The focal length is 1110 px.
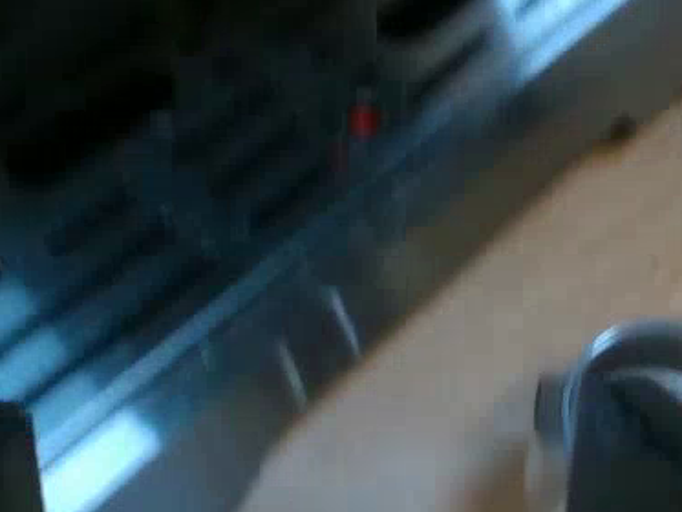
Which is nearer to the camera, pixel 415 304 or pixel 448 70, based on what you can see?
pixel 448 70

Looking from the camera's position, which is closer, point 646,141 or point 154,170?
point 154,170

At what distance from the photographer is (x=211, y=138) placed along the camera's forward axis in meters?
0.302

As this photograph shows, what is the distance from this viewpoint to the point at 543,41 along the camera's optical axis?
0.324m

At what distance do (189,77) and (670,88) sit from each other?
158mm

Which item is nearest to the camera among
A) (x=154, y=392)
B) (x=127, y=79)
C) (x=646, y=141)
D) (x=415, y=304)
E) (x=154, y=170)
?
(x=154, y=392)

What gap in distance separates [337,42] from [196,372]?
0.376 ft

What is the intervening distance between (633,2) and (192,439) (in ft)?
0.613

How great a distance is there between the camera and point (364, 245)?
0.942ft

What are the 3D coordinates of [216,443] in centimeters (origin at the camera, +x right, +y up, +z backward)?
(-3.0, -4.5, -26.8)

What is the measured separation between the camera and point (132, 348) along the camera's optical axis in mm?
261

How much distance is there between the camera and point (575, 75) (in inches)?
12.80

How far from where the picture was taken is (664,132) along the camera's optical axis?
1.254 ft

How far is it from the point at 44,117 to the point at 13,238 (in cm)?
4.3

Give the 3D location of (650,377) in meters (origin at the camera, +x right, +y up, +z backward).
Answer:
(0.072, -0.028, -0.268)

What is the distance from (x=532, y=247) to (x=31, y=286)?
15.9 centimetres

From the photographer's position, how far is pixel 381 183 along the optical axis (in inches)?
11.58

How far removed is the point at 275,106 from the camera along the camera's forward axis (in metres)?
0.308

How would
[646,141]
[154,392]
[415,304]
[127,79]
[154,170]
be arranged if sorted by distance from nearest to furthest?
[154,392] → [154,170] → [127,79] → [415,304] → [646,141]

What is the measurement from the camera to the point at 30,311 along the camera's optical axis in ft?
0.875

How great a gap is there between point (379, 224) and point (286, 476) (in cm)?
7.5

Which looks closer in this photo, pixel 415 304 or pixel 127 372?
pixel 127 372

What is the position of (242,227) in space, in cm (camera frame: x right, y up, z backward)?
(-2.5, 0.7, -28.3)
